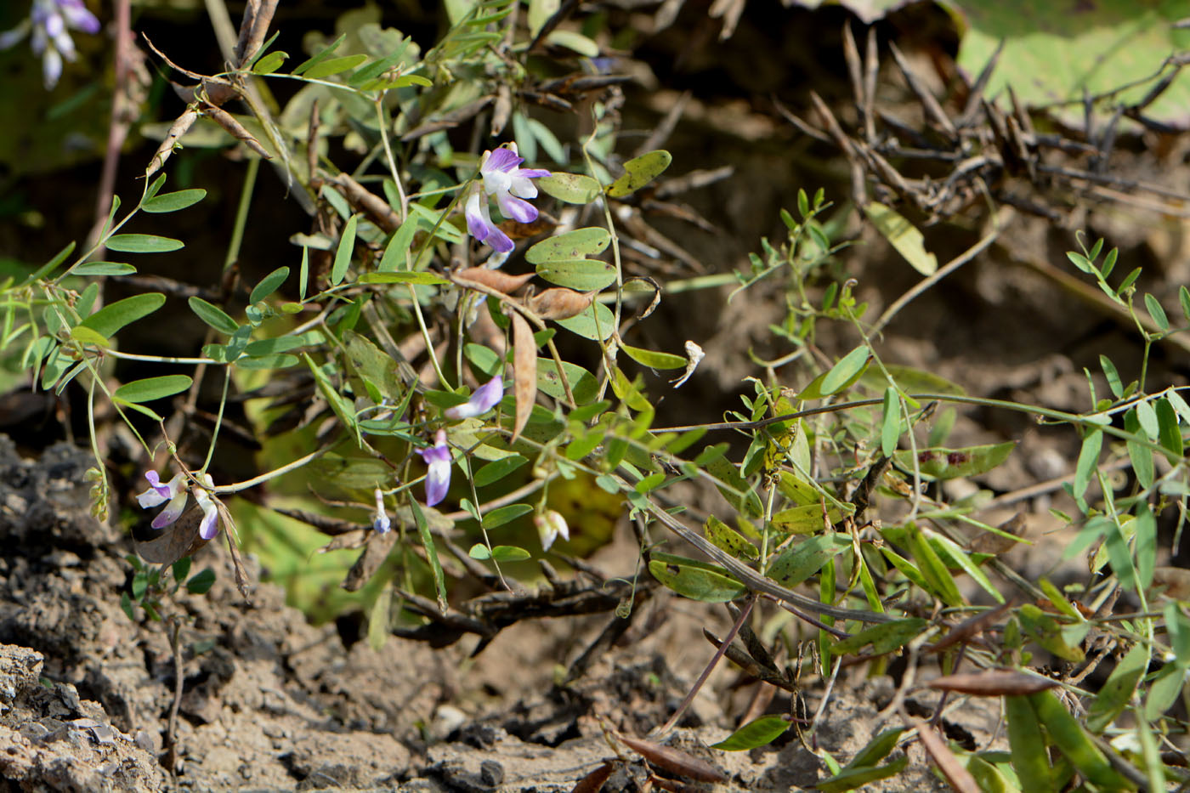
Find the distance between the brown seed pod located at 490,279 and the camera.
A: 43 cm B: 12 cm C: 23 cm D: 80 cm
C
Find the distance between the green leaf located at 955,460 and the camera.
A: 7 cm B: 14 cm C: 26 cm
C
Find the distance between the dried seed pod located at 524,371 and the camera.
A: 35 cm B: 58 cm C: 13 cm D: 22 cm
D
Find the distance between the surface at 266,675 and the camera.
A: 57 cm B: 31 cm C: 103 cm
B
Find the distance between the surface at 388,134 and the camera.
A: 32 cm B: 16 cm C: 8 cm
A
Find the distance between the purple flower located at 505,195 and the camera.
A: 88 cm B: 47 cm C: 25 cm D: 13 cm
C
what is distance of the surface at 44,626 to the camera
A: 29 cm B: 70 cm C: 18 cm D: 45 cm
A
